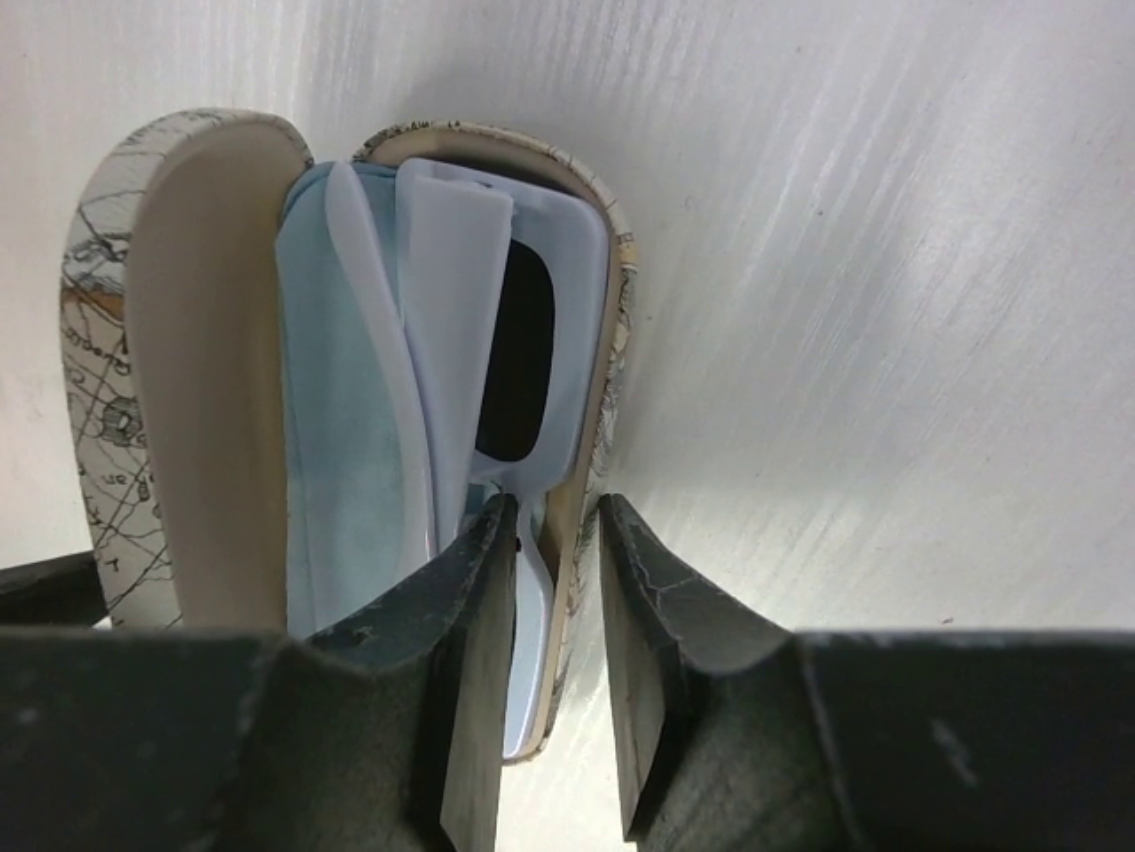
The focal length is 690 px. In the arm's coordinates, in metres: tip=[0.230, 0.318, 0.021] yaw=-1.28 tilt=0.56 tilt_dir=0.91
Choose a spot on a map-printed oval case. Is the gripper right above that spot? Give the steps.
Map-printed oval case: pixel (171, 284)
Going straight down, the gripper lands at: (559, 506)
Offset right in the image ≈ -0.033 m
Offset up in the image ≈ 0.059 m
Image right, in the arm's axes = (cos(yaw), sin(yaw)) = (cos(-1.28), sin(-1.28)) = (0.287, -0.958)
Image up, in the arm's axes = (-sin(yaw), cos(yaw)) = (0.958, 0.287)
Move = offset right × image right + offset up × image up = -0.033 × (0.287, -0.958) + 0.059 × (0.958, 0.287) = (0.047, 0.049) m
Goal = tip + move = (0.230, 0.318) + (0.047, 0.049) = (0.277, 0.367) m
Distance to move = √(0.047² + 0.049²) = 0.068 m
Lined up (within 0.02 m)? 0.068 ≥ 0.02, so no
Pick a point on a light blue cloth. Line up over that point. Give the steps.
Light blue cloth: pixel (341, 435)
Going straight down, the gripper lands at: (559, 506)
Offset right in the image ≈ -0.031 m
Offset up in the image ≈ 0.025 m
Image right, in the arm's axes = (cos(yaw), sin(yaw)) = (cos(-1.28), sin(-1.28)) = (0.287, -0.958)
Image up, in the arm's axes = (-sin(yaw), cos(yaw)) = (0.958, 0.287)
Move = offset right × image right + offset up × image up = -0.031 × (0.287, -0.958) + 0.025 × (0.958, 0.287) = (0.015, 0.037) m
Goal = tip + move = (0.230, 0.318) + (0.015, 0.037) = (0.245, 0.355) m
Distance to move = √(0.015² + 0.037²) = 0.040 m
Lined up already (within 0.02 m)? 0.040 ≥ 0.02, so no
